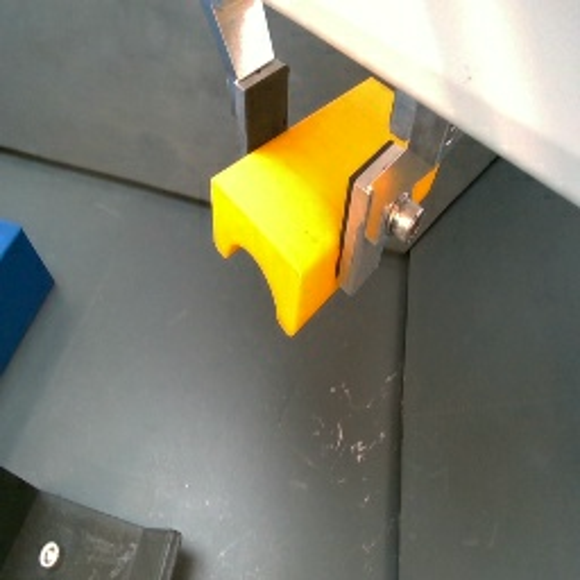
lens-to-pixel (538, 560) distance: 160 mm.
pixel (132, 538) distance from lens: 206 mm.
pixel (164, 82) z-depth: 321 mm.
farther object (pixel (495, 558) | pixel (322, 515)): Pixel (322, 515).
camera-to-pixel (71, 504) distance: 213 mm.
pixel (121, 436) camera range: 239 mm.
